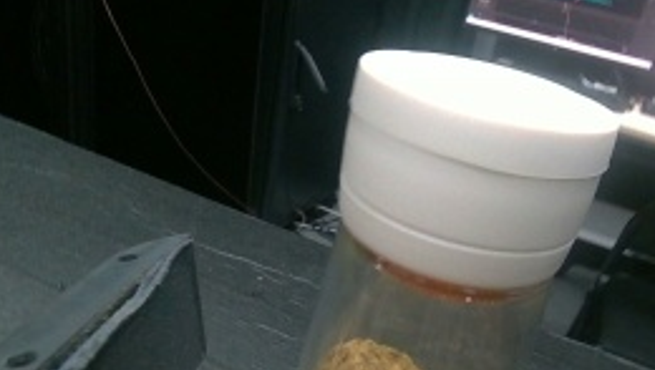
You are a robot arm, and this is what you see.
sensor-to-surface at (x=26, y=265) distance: 0.4 meters
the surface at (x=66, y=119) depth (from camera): 1.5 meters
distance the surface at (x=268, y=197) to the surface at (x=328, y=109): 0.5 meters
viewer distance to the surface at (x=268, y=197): 2.0 meters
